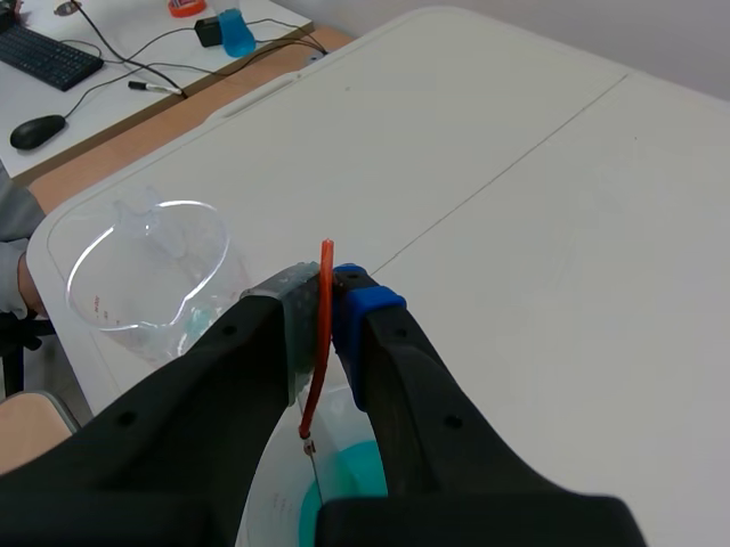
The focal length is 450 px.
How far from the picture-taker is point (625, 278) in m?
0.31

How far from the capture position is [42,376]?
4.572 ft

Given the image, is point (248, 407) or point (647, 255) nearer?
point (248, 407)

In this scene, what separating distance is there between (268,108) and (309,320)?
16.05 inches

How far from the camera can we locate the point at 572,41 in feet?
1.95

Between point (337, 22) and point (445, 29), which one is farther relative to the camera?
point (337, 22)

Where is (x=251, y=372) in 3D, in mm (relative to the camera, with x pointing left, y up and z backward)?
(24, -20, -88)

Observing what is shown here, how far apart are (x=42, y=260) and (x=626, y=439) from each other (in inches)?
17.96

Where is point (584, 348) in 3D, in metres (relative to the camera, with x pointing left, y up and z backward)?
(-0.138, -0.050, -0.288)

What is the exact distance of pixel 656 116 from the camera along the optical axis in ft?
1.31

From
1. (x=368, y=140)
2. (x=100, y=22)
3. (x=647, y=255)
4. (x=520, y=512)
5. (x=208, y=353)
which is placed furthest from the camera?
(x=100, y=22)

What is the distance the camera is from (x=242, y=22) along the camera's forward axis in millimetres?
937

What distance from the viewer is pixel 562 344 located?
29.1 cm

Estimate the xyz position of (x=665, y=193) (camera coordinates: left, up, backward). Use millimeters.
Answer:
(-233, 62, -350)

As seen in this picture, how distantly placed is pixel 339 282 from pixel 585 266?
263 mm

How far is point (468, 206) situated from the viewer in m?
0.37

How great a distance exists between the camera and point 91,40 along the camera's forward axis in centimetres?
108.1

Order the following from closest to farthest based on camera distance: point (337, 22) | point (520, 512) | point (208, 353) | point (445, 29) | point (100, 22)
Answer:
point (520, 512) → point (208, 353) → point (445, 29) → point (337, 22) → point (100, 22)

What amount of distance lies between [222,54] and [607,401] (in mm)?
1001

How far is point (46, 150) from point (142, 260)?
753 mm

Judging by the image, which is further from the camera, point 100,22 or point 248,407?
point 100,22

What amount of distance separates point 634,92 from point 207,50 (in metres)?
0.89

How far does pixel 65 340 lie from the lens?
0.33m
